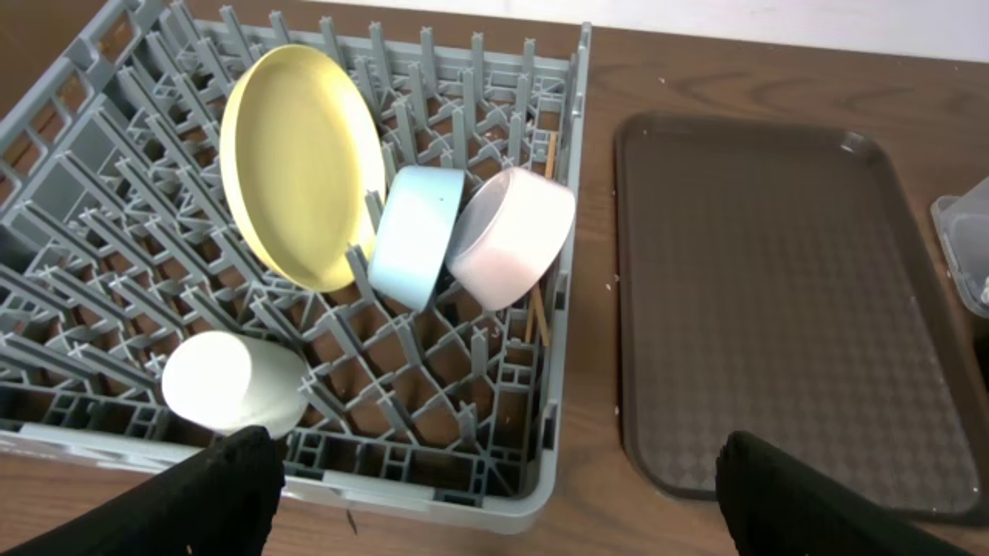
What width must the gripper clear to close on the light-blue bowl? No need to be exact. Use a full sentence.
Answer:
The true width of the light-blue bowl is 2 inches.
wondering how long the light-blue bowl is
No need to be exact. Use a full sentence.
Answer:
The maximum extent of the light-blue bowl is roughly 4 inches.
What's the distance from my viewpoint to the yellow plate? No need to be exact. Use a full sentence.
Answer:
The yellow plate lies at roughly 15 inches from the camera.
